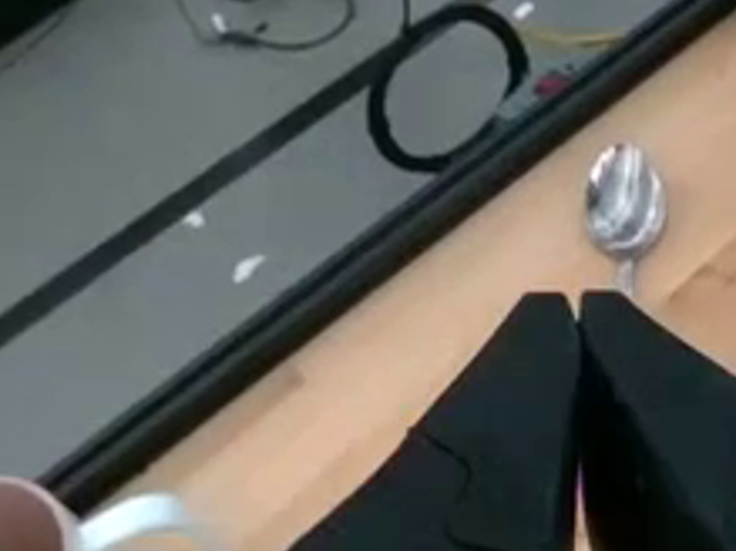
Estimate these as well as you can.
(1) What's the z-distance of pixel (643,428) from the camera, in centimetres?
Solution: 8cm
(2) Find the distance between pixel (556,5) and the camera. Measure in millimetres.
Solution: 2001mm
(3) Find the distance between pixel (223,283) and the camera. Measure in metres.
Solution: 1.80m
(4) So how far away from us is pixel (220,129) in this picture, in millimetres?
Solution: 2060mm
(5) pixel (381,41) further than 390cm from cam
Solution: No
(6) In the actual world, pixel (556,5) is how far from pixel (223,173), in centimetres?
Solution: 69cm
